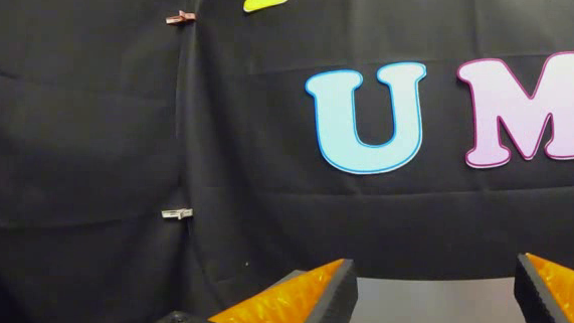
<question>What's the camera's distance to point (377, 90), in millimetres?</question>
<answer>753 mm</answer>
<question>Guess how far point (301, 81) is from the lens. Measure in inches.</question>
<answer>33.6 in</answer>
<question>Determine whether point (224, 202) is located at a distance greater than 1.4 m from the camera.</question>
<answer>no</answer>
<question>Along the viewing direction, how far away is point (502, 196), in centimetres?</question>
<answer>63.0 cm</answer>
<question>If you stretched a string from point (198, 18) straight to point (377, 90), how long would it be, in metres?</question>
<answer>0.741 m</answer>
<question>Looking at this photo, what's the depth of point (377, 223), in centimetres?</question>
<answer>78.3 cm</answer>
